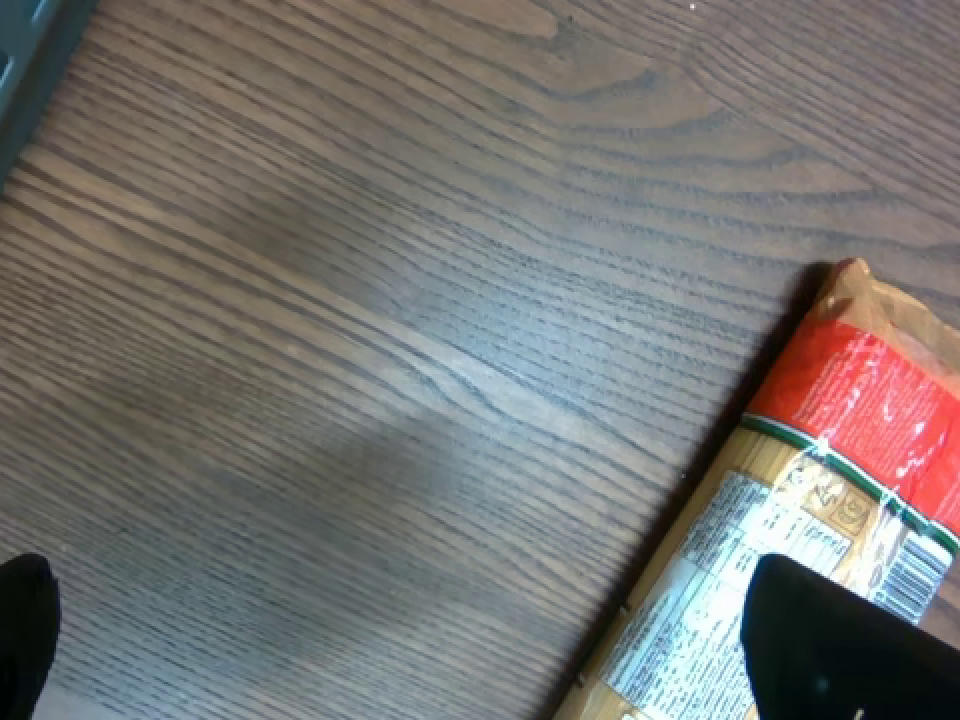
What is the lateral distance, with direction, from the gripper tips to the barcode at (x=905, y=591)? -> Maybe 16.6 cm to the right.
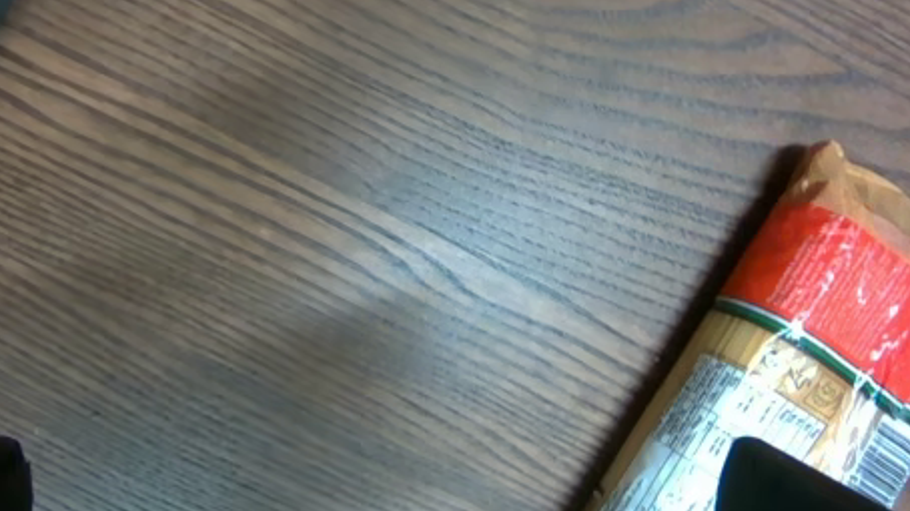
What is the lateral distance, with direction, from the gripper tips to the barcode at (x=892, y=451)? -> Maybe 17.1 cm to the right.
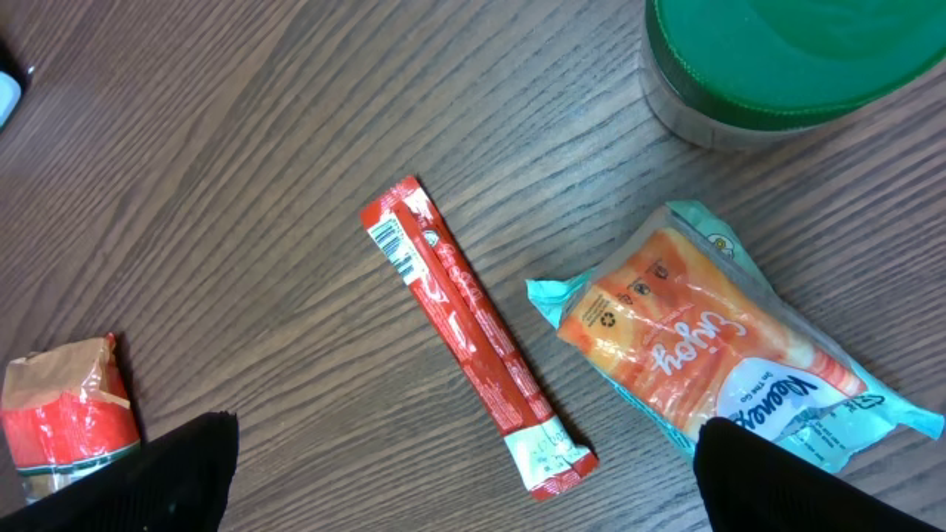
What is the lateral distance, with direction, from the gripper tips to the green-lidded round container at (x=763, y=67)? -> Maybe 6.5 cm to the right.
